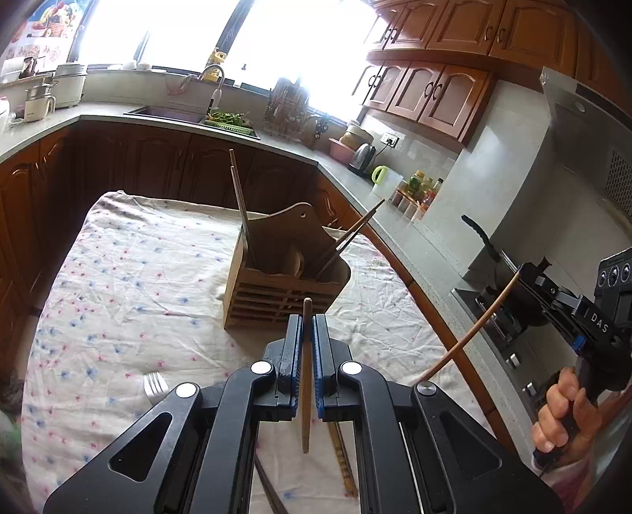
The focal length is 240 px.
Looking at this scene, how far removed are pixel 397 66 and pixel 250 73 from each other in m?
1.057

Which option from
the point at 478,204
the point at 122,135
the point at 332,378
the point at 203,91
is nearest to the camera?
the point at 332,378

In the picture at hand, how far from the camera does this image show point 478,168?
763mm

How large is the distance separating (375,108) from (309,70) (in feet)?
2.329

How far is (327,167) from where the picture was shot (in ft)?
4.122

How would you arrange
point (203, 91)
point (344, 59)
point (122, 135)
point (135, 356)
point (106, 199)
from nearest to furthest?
point (135, 356), point (106, 199), point (122, 135), point (203, 91), point (344, 59)

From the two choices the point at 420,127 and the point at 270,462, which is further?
the point at 420,127

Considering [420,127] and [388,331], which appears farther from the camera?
[420,127]

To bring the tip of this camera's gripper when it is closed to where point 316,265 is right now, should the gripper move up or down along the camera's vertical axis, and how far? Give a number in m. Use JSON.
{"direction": "up", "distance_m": 0.027}

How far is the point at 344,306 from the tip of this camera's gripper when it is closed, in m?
0.366

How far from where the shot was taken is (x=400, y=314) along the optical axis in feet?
1.763

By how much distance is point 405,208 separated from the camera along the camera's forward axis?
115.6 cm

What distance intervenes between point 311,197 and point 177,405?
133.0 cm

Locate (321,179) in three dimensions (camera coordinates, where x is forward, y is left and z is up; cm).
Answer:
(126.0, -9.5, 42.8)

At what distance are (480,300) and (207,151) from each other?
1.367 metres

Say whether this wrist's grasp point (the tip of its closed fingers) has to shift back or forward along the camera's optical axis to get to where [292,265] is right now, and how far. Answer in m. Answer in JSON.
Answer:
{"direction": "forward", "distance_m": 0.180}

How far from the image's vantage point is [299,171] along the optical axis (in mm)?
1314

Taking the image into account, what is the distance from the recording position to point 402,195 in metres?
1.175

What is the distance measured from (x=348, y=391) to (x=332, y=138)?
1838 mm

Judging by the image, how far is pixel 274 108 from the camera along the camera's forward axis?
137.0cm

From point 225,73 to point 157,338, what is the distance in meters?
1.814

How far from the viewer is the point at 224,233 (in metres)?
0.505

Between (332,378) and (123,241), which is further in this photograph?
(123,241)

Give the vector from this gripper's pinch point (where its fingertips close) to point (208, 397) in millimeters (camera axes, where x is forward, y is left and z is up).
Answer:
(-60, 33, -13)

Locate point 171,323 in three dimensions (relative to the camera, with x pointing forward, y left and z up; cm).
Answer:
(29.2, 18.2, -8.8)

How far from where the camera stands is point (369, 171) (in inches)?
59.95

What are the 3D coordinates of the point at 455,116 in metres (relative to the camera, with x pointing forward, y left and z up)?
(0.807, -0.686, 0.649)
